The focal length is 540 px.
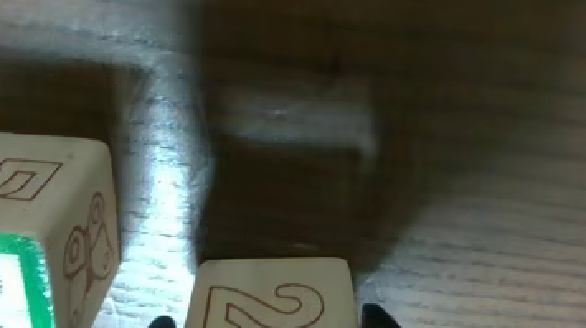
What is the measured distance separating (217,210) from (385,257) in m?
0.033

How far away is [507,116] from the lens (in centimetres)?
9.1

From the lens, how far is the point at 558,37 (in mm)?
85

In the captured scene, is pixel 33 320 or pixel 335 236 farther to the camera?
pixel 335 236

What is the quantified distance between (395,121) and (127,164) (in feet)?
0.156

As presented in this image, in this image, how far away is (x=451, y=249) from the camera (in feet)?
0.337

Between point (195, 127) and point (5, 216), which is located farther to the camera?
point (195, 127)

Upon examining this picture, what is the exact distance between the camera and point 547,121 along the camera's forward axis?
0.091 m

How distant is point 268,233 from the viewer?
0.102 meters

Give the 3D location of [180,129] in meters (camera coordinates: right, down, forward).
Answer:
(-0.020, -0.006, 0.092)

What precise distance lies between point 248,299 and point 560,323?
6.5 centimetres

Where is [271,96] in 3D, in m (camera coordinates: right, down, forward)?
(-0.004, -0.011, 0.089)

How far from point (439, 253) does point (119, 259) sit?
6.2 cm

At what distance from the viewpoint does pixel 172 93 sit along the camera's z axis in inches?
3.51

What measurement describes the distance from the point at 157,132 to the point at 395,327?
0.051 meters

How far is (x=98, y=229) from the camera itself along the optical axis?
0.089m

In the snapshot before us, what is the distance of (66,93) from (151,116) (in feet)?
0.049

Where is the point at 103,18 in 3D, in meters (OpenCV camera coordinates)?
(-0.030, -0.023, 0.084)

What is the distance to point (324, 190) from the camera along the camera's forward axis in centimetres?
9.7

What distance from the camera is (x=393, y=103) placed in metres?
0.090

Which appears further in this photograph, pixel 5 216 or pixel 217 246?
pixel 217 246
